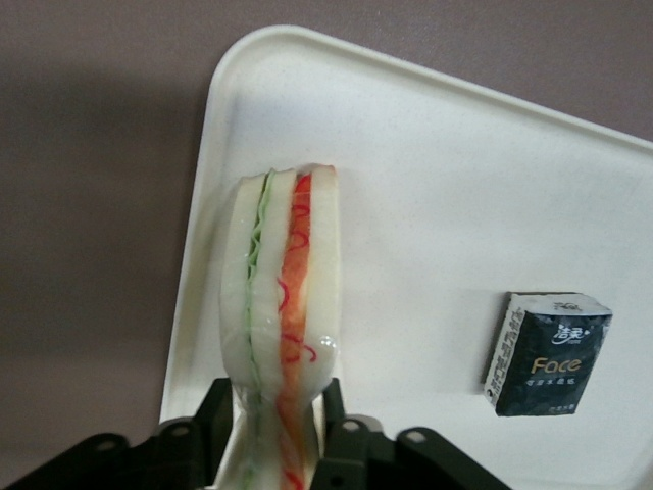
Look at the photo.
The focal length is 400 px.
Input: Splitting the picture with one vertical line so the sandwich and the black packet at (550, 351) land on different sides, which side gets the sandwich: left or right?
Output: left
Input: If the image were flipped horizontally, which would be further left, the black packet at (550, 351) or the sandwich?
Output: the black packet
